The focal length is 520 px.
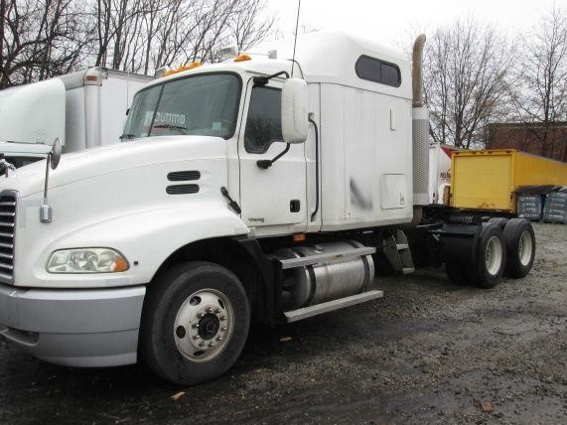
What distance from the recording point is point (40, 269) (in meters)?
3.62

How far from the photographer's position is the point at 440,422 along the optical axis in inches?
142

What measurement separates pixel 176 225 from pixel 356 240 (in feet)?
9.96

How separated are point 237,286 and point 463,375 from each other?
6.81ft

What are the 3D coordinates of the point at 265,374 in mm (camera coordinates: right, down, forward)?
(-155, 1409, 4508)

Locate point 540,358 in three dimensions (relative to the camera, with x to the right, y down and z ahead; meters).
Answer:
(2.41, 1.37, 4.91)

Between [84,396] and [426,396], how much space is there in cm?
268

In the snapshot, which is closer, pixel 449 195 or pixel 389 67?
pixel 389 67

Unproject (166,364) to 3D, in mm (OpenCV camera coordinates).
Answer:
(-897, 1166, 3963)

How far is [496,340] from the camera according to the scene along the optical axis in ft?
18.0

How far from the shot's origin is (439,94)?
33.4 metres

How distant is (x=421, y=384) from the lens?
14.0ft

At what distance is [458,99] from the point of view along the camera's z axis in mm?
33137

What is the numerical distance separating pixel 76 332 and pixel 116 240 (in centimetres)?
68

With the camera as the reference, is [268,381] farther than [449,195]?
No

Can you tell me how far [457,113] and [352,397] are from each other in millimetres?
31918

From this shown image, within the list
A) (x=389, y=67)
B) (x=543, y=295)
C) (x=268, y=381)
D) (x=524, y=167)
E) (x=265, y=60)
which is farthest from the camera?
(x=524, y=167)

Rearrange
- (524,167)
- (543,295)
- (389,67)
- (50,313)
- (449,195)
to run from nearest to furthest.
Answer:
(50,313), (389,67), (543,295), (449,195), (524,167)

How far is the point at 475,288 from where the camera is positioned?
806 cm

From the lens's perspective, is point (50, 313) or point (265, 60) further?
point (265, 60)

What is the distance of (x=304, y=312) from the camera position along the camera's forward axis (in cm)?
497

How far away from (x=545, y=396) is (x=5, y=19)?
19.8m

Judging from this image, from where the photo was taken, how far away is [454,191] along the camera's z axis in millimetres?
11223
